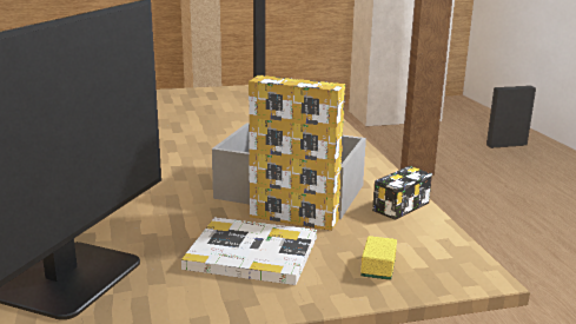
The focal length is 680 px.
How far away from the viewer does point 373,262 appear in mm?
1221

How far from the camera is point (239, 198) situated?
152.5 cm

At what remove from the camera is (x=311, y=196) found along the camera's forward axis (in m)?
1.394

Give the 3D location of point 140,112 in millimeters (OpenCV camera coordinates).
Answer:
(-287, -96, 1336)

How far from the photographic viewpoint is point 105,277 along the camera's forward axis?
120.3cm

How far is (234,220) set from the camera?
1394 mm

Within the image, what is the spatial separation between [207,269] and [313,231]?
236 millimetres

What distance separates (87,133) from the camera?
119.2 centimetres

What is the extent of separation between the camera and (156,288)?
119.2 centimetres

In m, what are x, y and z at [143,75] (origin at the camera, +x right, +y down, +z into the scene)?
(-0.280, -0.166, 1.325)

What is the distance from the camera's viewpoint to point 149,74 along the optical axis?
52.91 inches

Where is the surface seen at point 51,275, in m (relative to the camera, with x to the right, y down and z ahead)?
(-0.412, 0.197, 1.188)

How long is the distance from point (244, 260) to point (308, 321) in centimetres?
19.3

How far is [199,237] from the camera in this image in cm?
132.5
